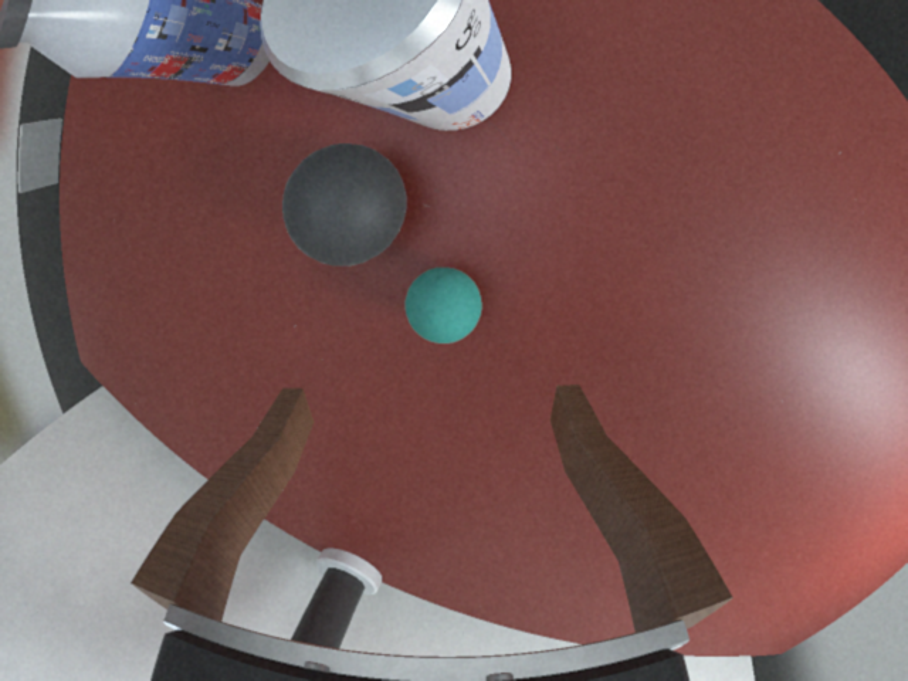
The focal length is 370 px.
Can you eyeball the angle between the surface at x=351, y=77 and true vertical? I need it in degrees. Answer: 45
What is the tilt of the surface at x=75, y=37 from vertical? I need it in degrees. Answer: 29
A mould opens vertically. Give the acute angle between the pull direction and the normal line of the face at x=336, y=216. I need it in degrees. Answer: 24
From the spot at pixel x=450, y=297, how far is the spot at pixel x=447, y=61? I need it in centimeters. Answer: 11.6
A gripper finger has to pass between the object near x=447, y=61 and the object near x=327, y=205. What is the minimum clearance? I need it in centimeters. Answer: 2.2
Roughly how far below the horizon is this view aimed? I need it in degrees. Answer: 62
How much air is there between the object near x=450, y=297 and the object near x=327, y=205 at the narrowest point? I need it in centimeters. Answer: 2.3
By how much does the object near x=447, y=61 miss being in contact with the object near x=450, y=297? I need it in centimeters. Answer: 7.6
